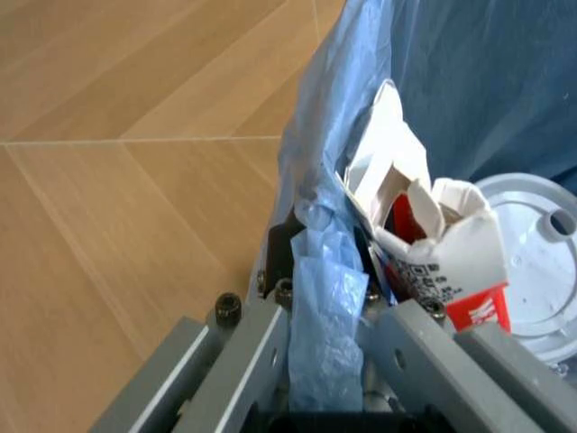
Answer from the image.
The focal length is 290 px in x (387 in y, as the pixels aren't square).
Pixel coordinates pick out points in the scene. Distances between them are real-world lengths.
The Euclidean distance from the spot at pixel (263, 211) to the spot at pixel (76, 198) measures 32.5 centimetres.
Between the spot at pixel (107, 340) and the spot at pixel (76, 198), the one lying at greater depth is the spot at pixel (76, 198).
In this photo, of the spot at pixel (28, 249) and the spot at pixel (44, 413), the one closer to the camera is the spot at pixel (44, 413).
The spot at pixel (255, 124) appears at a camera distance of 57.9 centimetres.
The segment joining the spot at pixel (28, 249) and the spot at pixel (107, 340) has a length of 18.9 centimetres.
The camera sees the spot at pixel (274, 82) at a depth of 62.5 centimetres.
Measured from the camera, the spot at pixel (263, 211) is 50.5 centimetres away.
